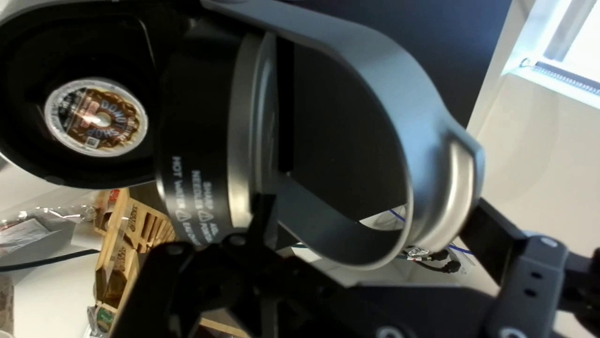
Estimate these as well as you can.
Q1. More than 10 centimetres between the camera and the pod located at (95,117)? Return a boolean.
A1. True

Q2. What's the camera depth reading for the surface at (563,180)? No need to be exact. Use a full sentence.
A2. Looking through the camera, the surface at (563,180) is about 63 centimetres away.

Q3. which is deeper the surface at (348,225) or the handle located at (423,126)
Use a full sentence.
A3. Seen from the camera, of the surface at (348,225) and the handle located at (423,126) the further one is the surface at (348,225).

